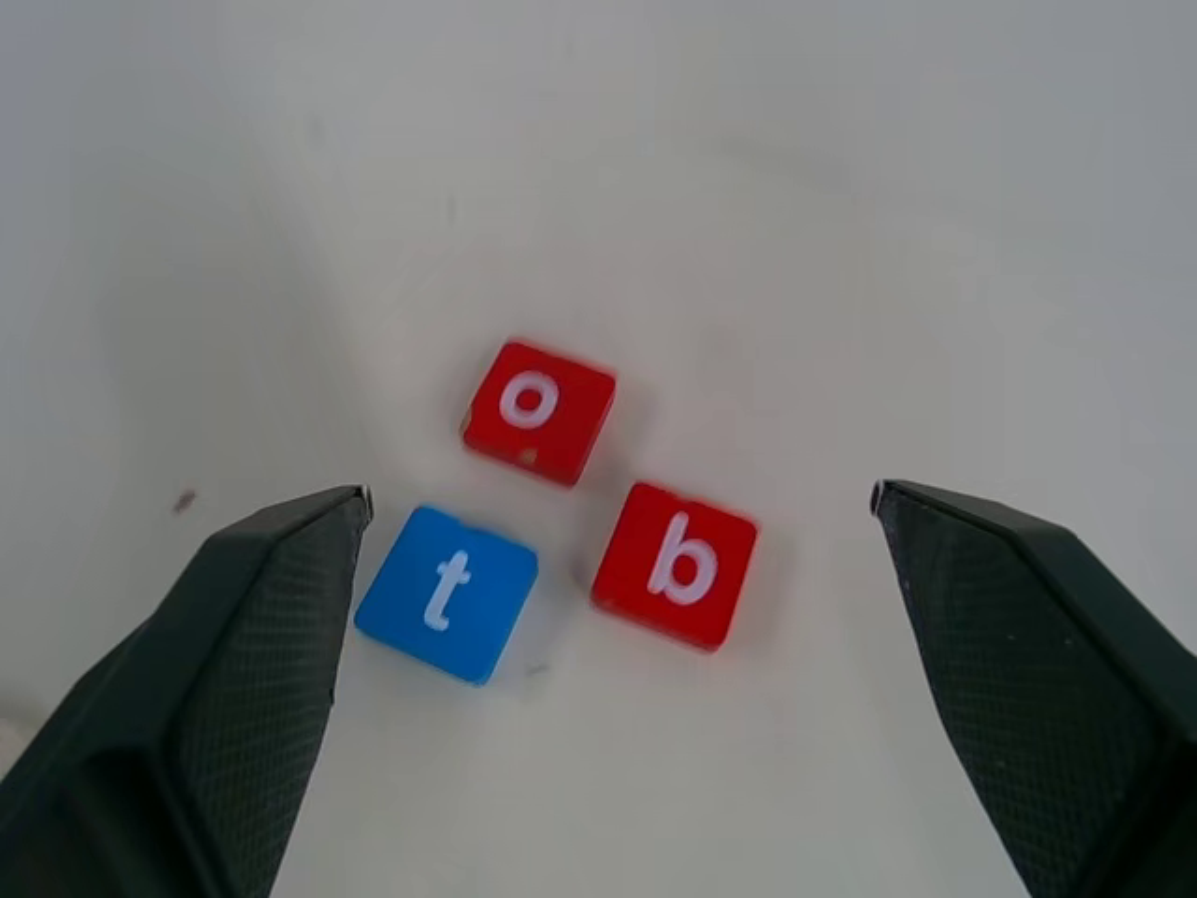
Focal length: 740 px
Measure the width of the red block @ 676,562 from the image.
Roughly 0.031 meters.
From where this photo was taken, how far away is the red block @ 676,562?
About 0.169 meters.
